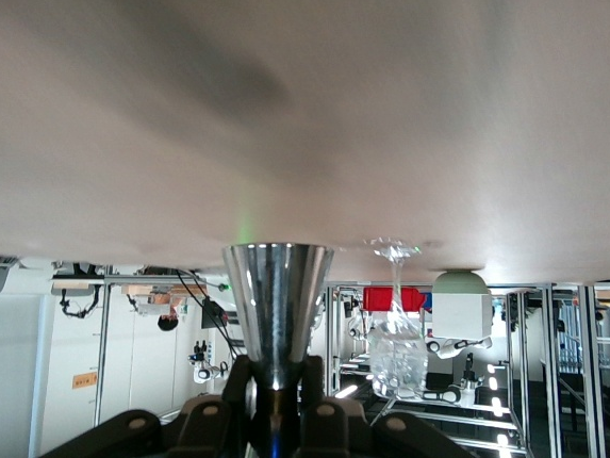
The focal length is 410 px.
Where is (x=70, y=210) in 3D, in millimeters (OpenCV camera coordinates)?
(-191, -15, 333)

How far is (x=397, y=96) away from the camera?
13.6 centimetres

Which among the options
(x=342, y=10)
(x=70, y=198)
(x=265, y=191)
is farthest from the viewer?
(x=70, y=198)

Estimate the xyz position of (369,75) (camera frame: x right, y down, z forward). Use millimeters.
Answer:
(19, -46, 123)

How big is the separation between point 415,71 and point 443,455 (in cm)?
10.3

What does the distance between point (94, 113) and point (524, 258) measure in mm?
678

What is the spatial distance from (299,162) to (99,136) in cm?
9.0

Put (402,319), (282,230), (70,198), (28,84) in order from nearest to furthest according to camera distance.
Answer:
(28,84) < (70,198) < (282,230) < (402,319)

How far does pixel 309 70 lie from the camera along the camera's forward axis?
0.121 meters

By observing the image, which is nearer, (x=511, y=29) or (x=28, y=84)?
(x=511, y=29)

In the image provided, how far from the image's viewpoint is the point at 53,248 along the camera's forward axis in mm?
635

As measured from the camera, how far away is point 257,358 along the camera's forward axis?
13.6cm

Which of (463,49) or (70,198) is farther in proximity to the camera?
(70,198)

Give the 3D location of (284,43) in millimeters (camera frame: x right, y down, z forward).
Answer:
(-5, -48, 108)

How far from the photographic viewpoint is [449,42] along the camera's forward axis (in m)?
0.107

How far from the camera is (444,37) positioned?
105mm

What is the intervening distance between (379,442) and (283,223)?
28.1 cm

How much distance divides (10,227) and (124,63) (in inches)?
15.98

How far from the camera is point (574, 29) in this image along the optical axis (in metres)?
0.101

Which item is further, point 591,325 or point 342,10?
point 591,325

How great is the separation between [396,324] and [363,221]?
26.0 centimetres

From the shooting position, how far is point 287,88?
0.132 metres

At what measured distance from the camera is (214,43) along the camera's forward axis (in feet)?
0.357
